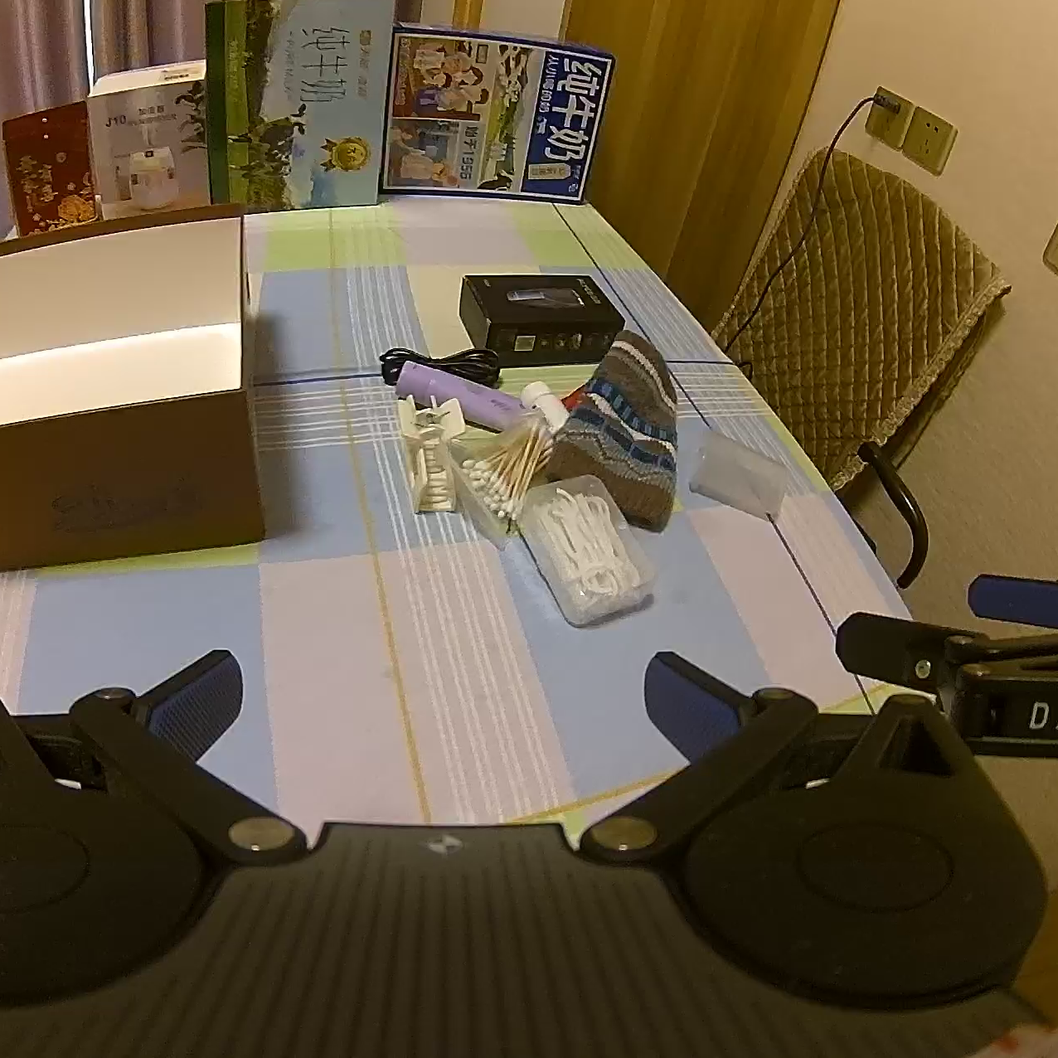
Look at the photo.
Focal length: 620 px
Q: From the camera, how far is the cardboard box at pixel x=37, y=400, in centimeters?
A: 42.1
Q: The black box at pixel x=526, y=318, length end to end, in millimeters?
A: 139
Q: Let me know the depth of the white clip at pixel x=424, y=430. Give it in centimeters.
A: 38.7
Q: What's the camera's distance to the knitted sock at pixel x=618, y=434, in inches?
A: 16.6
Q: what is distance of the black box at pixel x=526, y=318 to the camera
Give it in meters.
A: 0.485
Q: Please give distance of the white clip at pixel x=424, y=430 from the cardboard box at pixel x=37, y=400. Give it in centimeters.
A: 32.3
